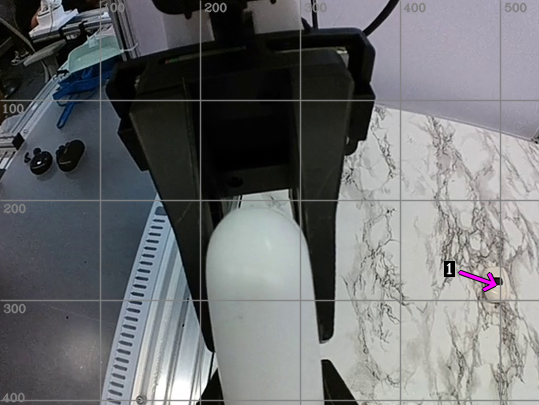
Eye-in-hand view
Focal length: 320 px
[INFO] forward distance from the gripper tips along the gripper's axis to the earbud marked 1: 22.3 cm
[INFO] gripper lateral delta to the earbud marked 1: Right by 31.4 cm
